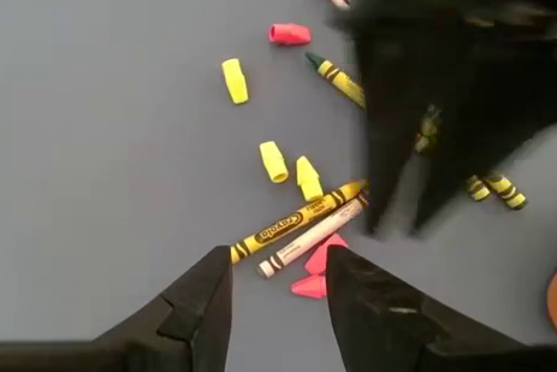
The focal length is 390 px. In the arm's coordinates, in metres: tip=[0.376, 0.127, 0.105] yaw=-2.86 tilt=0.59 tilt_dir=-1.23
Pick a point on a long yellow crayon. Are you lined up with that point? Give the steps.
Long yellow crayon: pixel (295, 223)
Where the gripper would land: (272, 283)
Offset right in the picture ≈ 0.012 m
Offset up in the picture ≈ 0.032 m
Picture right, in the arm's axes = (cos(yaw), sin(yaw)) = (cos(-2.86), sin(-2.86)) = (-0.961, -0.278)
Picture up, in the arm's axes = (-sin(yaw), cos(yaw)) = (0.278, -0.961)
Move = offset right × picture right + offset up × picture up = 0.012 × (-0.961, -0.278) + 0.032 × (0.278, -0.961) = (-0.003, -0.034) m
Target = tip + move = (0.376, 0.127) + (-0.003, -0.034) = (0.373, 0.093) m
Distance to move = √((-0.003)² + (-0.034)²) = 0.034 m
Lined up (within 0.02 m)? 0.034 ≥ 0.02, so no
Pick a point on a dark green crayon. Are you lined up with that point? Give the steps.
Dark green crayon: pixel (338, 78)
Where the gripper would land: (272, 283)
Offset right in the picture ≈ 0.040 m
Offset up in the picture ≈ 0.116 m
Picture right, in the arm's axes = (cos(yaw), sin(yaw)) = (cos(-2.86), sin(-2.86)) = (-0.961, -0.278)
Picture up, in the arm's axes = (-sin(yaw), cos(yaw)) = (0.278, -0.961)
Move = offset right × picture right + offset up × picture up = 0.040 × (-0.961, -0.278) + 0.116 × (0.278, -0.961) = (-0.006, -0.123) m
Target = tip + move = (0.376, 0.127) + (-0.006, -0.123) = (0.370, 0.004) m
Distance to move = √((-0.006)² + (-0.123)²) = 0.123 m
Lined up (within 0.02 m)? 0.123 ≥ 0.02, so no
